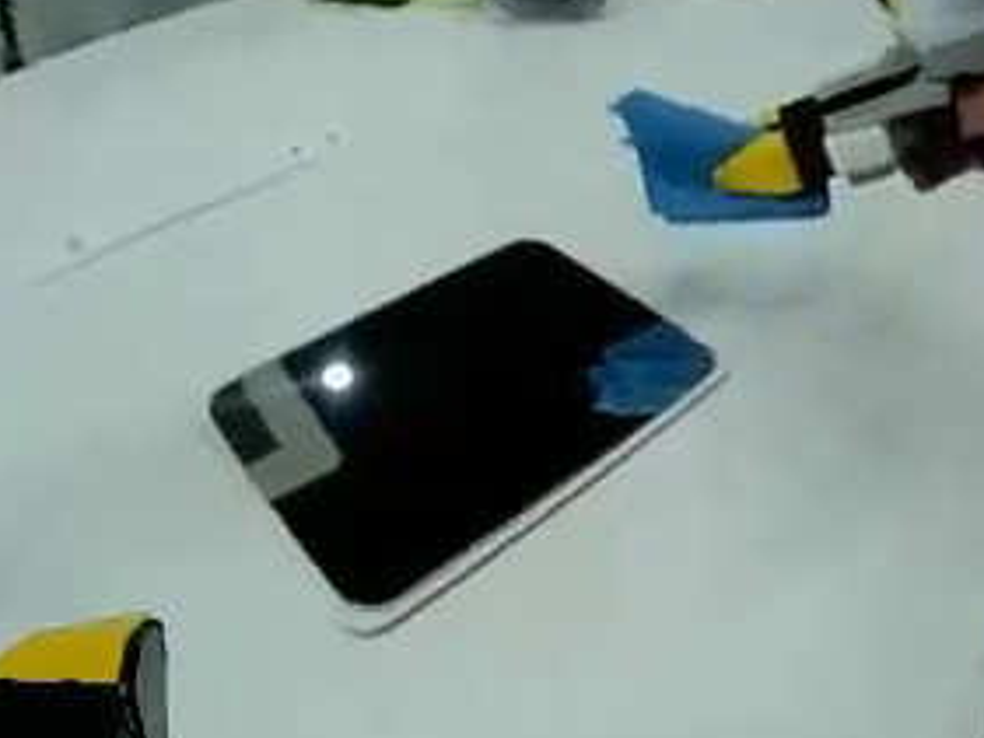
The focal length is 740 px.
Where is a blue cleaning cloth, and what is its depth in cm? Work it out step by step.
Pixel: (681, 145)
Endpoints: (700, 220), (732, 120)
Apparent size = √((732 - 700)² + (220 - 120)²) = 105 px
True size ≈ 5.6 cm
Depth = focal length × true size / apparent size = 740 × 5.6 / 105 = 39.5 cm
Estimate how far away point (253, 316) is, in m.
0.414
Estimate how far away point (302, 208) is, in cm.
50.8
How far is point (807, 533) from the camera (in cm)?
31.2
